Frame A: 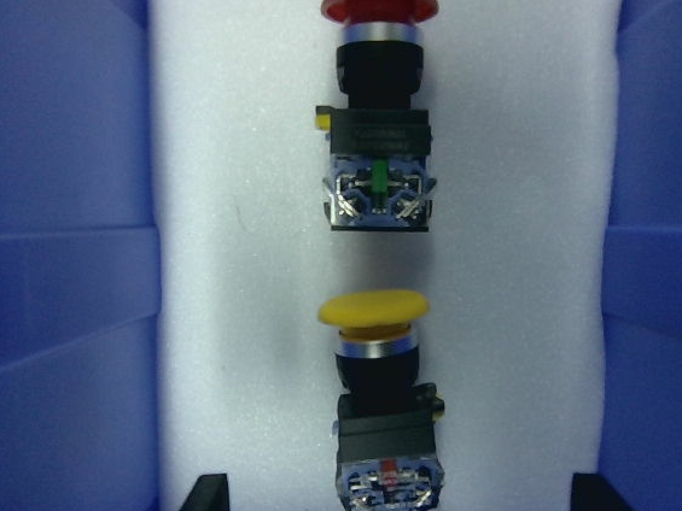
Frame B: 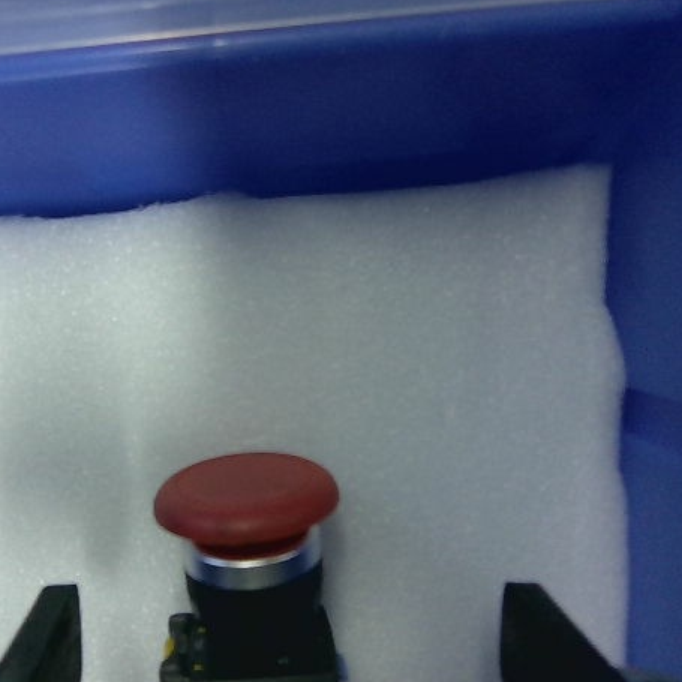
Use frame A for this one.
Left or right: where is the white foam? right
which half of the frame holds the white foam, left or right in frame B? left
